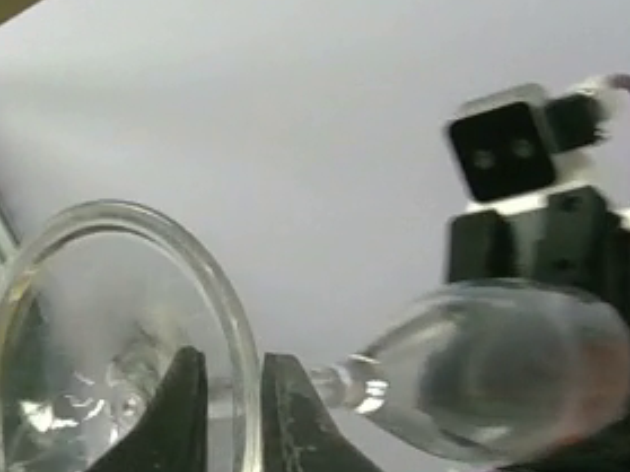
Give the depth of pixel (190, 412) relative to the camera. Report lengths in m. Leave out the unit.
0.112

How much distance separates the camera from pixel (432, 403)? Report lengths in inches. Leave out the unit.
10.3

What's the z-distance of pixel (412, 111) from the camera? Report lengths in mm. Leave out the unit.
894

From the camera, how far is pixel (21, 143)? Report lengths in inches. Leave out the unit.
36.7

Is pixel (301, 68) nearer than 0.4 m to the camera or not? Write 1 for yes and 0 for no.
0

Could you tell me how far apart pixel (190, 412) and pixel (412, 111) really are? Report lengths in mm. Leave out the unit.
799

